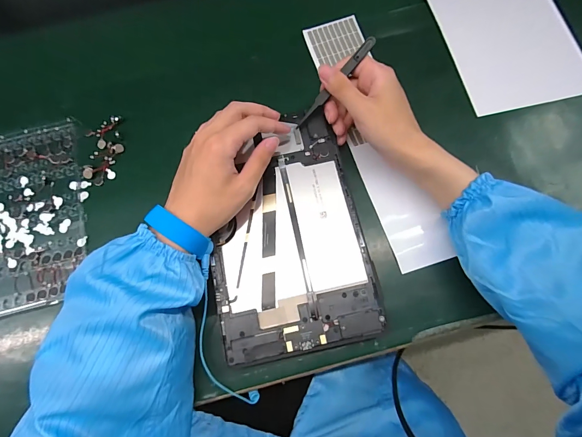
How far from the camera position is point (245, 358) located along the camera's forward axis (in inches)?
11.04

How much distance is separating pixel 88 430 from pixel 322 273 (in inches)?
8.75

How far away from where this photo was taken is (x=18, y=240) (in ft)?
1.134

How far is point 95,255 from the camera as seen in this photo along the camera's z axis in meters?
0.257

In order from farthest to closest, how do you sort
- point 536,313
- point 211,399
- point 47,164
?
point 47,164, point 211,399, point 536,313

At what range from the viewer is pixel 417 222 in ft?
1.091

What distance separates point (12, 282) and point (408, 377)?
1.783 ft

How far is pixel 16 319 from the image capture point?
32.2 centimetres

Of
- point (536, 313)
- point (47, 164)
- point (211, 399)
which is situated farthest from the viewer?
point (47, 164)

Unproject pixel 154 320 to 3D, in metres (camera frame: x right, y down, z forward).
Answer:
(-0.107, 0.080, 0.247)

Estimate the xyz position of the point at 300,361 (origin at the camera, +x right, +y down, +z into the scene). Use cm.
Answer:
(0.9, 13.8, 30.2)

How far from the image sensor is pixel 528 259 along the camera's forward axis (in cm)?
26.3

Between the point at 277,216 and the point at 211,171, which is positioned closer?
the point at 211,171

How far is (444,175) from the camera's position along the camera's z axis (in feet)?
0.957

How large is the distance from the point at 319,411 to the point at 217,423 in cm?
15.0

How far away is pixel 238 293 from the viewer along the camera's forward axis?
0.298 m

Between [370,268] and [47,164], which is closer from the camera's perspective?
[370,268]

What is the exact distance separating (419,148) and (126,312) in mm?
284

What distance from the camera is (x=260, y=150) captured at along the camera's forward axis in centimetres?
29.9

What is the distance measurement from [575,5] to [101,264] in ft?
1.964

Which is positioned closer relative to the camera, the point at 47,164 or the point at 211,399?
the point at 211,399

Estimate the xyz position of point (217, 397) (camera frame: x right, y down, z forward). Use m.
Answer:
(-0.070, 0.171, 0.300)

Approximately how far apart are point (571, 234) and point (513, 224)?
48 mm
